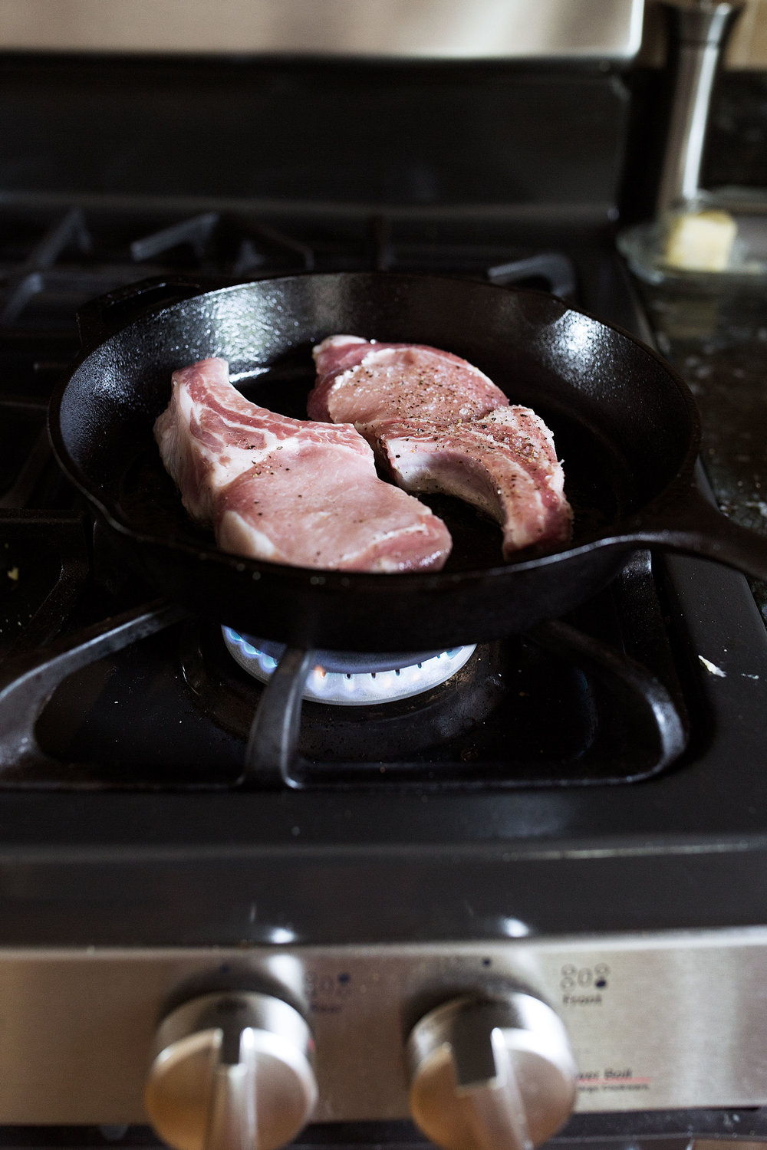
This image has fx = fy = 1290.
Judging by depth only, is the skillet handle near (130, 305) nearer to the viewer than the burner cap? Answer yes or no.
No
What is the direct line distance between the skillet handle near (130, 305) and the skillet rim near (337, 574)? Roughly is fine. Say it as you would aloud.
Eleven inches
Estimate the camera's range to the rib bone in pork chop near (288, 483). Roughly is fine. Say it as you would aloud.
Twenty-five inches
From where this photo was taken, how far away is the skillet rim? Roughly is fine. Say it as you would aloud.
Twenty inches
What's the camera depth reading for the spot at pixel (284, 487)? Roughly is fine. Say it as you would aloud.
Twenty-five inches
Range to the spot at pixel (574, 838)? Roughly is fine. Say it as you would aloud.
Twenty inches
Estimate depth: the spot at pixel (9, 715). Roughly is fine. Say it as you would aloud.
Twenty-one inches
